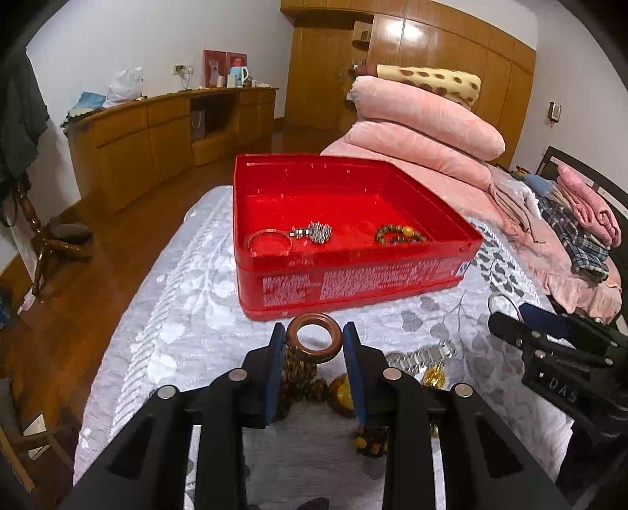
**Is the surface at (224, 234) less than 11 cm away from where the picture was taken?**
No

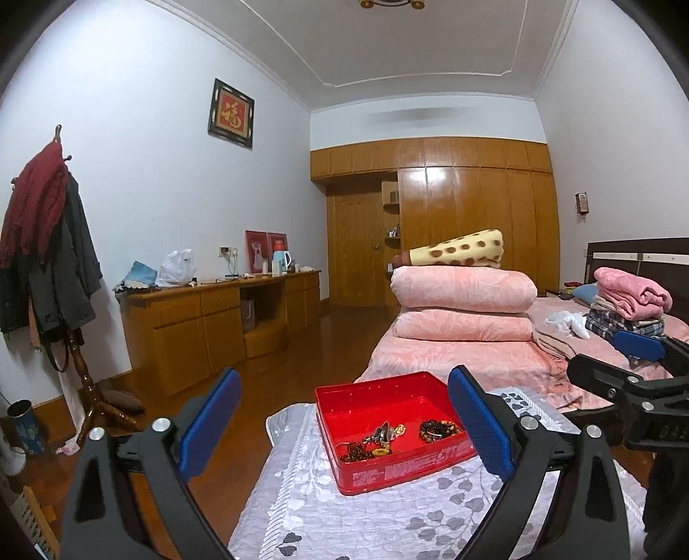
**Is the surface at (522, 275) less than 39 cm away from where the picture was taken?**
No

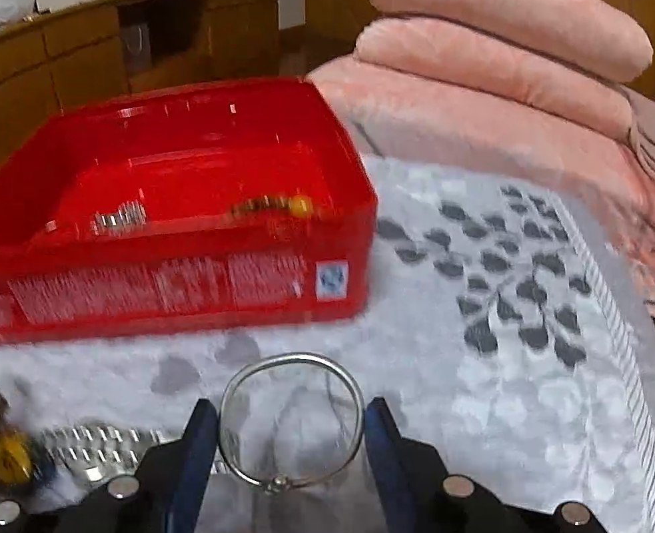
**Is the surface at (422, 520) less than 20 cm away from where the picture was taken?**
Yes

